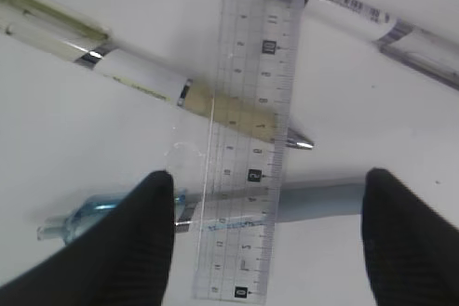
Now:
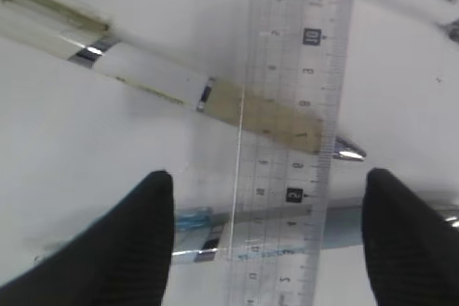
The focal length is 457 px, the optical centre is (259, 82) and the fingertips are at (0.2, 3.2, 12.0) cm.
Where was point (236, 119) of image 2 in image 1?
[208, 112]
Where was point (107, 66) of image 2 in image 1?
[106, 68]
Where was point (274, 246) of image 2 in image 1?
[237, 219]
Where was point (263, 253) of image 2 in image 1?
[229, 224]
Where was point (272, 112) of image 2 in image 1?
[237, 107]
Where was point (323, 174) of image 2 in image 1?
[278, 158]
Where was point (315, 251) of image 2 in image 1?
[271, 223]
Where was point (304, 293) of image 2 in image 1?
[262, 258]
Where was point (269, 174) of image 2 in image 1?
[234, 158]
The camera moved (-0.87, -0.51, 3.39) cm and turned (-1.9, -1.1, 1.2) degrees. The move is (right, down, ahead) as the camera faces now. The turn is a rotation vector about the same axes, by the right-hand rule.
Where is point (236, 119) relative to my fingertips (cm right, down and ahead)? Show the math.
Match in image 1: (208, 112)
Lens distortion: small
Corrected for the turn = (208, 112) rotated by (1.9, 1.1, -1.2) degrees = (217, 98)
Shift in y = 98 - 119 = -21 px
Pixels from centre = 98 - 82 = 16 px
Depth = (focal length * move down - pixels from centre * move ahead) / shift = (457 * (-0.51) - 16 * 3.39) / (-21) = (-233.07 - 54.24) / (-21) = -287.31 / (-21) = 13.7 cm
Right of the camera = (x - centre x) * depth / focal length = (236 - 259) * 13.7 / 457 = -0.7 cm
Down from the camera = (y - centre y) * depth / focal length = (119 - 82) * 13.7 / 457 = 1.1 cm
Offset = (right, down, depth) - fingertips = (-0.7, 1.1, 13.7) - (0.2, 3.2, 12.0) = (-0.9, -2.1, 1.7) cm
Between the fingers? no
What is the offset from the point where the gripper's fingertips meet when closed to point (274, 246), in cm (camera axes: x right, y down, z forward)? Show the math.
Match in image 1: (237, 219)
Lens distortion: small
Corrected for the turn = (237, 219) rotated by (1.9, 1.1, -1.2) degrees = (249, 203)
Shift in y = 203 - 246 = -43 px
Pixels from centre = 203 - 82 = 121 px
Depth = (focal length * move down - pixels from centre * move ahead) / shift = (457 * (-0.51) - 121 * 3.39) / (-43) = (-233.07 - 410.19) / (-43) = -643.26 / (-43) = 15.0 cm
Right of the camera = (x - centre x) * depth / focal length = (274 - 259) * 15.0 / 457 = 0.5 cm
Down from the camera = (y - centre y) * depth / focal length = (246 - 82) * 15.0 / 457 = 5.4 cm
Offset = (right, down, depth) - fingertips = (0.5, 5.4, 15.0) - (0.2, 3.2, 12.0) = (0.3, 2.2, 3.0) cm
Between the fingers? no
